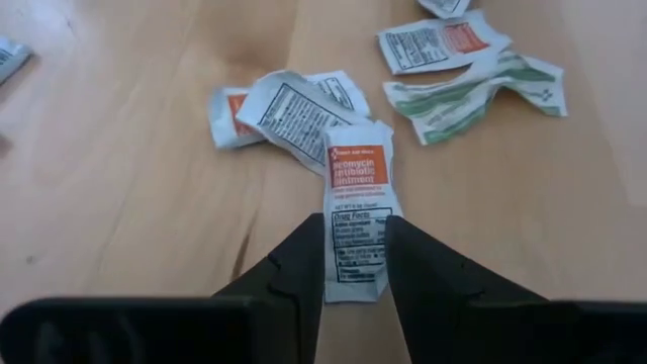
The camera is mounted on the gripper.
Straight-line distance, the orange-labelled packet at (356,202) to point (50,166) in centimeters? 10.8cm.
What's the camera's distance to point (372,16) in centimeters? 16.0cm.
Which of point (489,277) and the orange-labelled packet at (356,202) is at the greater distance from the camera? The orange-labelled packet at (356,202).
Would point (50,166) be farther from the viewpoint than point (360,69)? No.
